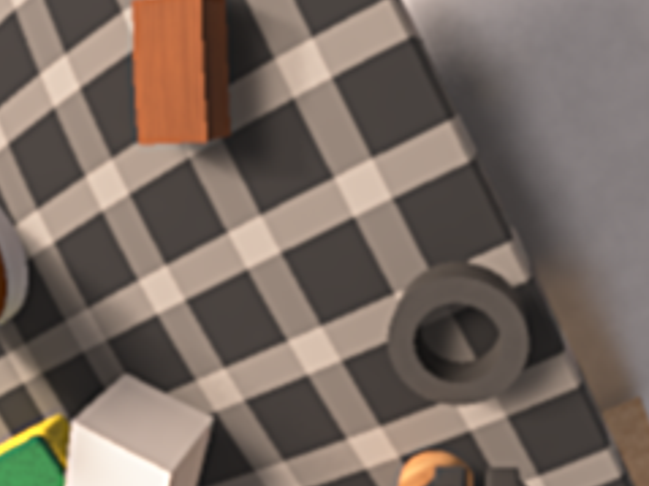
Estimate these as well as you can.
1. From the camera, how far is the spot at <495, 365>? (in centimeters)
23.3 centimeters.
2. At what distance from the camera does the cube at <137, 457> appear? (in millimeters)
252 millimeters.
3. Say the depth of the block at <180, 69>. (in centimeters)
23.1 centimeters.
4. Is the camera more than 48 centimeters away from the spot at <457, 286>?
Nope.
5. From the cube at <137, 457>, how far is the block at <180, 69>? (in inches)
5.9 inches.
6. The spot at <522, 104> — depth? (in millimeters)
933 millimeters.
